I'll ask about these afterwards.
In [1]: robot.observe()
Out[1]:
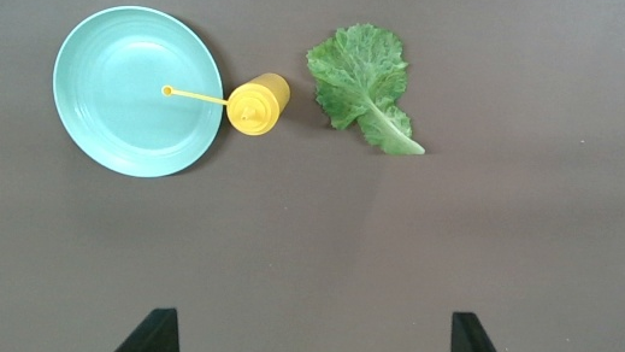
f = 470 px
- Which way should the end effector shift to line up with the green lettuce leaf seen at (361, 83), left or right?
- To line up with the green lettuce leaf seen at (361, 83), the gripper must shift right.
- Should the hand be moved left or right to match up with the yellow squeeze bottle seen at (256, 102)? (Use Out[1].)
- The lateral correction needed for the yellow squeeze bottle seen at (256, 102) is to the left.
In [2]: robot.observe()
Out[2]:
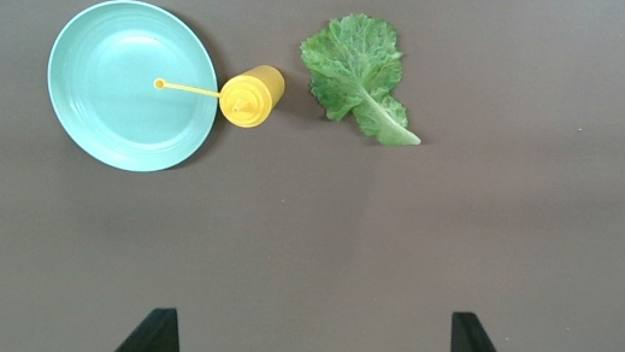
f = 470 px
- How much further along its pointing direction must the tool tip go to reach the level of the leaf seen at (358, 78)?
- Along the gripper's pointing direction, the leaf seen at (358, 78) lies ahead of the fingertips by 0.387 meters.
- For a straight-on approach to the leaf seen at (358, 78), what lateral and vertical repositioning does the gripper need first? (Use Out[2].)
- In the plane at right angles to the fingers, the tool must move to align with the leaf seen at (358, 78) by 0.024 meters to the right and 0.102 meters up.
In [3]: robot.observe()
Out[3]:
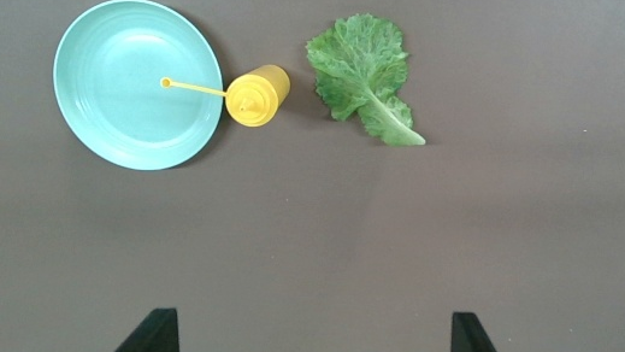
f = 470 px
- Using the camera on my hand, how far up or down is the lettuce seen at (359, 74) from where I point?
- In the gripper's frame, the lettuce seen at (359, 74) sits relative to its pointing line, up or down, at 0.106 meters up.
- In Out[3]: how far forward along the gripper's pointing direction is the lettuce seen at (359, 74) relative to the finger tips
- The approach depth from the fingertips to the lettuce seen at (359, 74) is about 0.387 meters.
